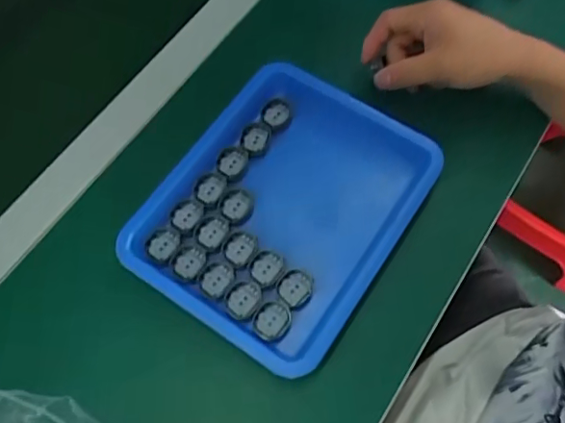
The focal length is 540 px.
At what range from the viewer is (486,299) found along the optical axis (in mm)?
570

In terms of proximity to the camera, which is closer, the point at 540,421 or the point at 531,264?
the point at 540,421

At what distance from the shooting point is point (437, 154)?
42.4 centimetres

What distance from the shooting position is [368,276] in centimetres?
39.4

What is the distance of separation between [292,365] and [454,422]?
0.575ft

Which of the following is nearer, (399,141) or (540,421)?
(540,421)

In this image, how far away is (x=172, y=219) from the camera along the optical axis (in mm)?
426

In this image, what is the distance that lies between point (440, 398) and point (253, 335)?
0.627 ft

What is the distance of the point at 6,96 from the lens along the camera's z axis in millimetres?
596

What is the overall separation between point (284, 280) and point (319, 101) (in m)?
0.151

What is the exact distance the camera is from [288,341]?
38.8 centimetres

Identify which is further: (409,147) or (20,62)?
(20,62)

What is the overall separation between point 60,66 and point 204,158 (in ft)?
0.709

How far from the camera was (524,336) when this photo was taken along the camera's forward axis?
0.491 metres

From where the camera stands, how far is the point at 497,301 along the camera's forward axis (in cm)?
57.1

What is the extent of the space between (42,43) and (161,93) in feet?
0.372

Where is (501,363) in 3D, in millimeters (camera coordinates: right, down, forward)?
(195, 136, 480)

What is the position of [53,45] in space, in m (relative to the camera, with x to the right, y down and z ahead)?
(-0.210, -0.152, 0.495)

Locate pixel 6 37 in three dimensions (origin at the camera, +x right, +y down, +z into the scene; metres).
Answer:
(-0.251, -0.159, 0.491)

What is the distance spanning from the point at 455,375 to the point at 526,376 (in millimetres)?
89

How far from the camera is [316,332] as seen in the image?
389 millimetres

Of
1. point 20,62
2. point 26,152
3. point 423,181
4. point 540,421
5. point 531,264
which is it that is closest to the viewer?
point 540,421

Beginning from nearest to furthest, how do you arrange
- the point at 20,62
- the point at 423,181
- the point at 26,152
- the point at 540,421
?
the point at 540,421 → the point at 423,181 → the point at 20,62 → the point at 26,152
